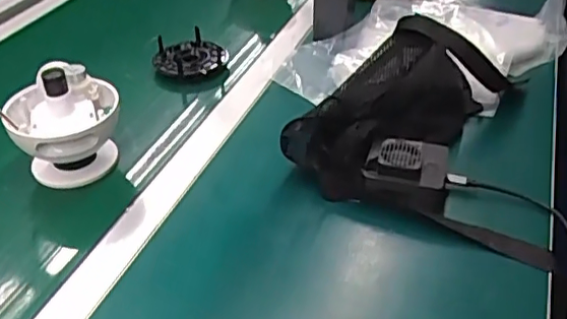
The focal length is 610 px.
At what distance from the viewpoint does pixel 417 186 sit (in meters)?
0.58

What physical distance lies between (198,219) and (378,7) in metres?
0.41

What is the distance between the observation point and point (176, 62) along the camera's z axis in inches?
30.47

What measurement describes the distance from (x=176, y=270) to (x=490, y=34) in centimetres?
58.6

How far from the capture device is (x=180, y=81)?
774 millimetres

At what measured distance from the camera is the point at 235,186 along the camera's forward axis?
618 millimetres

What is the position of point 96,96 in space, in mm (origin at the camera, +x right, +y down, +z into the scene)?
(-195, -66, 627)

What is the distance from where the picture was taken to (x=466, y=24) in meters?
0.83

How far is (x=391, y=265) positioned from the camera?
1.788 feet

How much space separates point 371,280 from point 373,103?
0.634 ft

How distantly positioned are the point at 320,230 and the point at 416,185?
0.10m

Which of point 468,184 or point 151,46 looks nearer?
point 468,184

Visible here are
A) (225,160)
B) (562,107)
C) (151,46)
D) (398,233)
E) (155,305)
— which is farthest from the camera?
(562,107)

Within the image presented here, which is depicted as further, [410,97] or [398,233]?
[410,97]

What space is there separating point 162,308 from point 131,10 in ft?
2.06

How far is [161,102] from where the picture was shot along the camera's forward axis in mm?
751

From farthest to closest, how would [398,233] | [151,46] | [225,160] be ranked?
[151,46] → [225,160] → [398,233]

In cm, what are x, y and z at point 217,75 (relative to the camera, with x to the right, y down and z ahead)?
(-8.5, -10.9, 79.1)

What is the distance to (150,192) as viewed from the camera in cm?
72.7

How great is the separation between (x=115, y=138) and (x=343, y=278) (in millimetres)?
307

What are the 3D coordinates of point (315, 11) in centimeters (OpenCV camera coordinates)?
(4.1, -19.0, 78.3)

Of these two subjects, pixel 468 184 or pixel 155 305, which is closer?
pixel 155 305

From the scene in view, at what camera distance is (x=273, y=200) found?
0.61m
